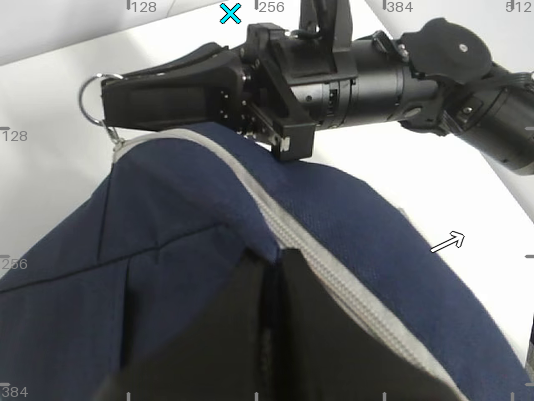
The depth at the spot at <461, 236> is 22.5 inches.
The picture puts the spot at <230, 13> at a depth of 19.9 inches.
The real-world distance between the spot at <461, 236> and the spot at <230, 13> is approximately 16.7 inches.
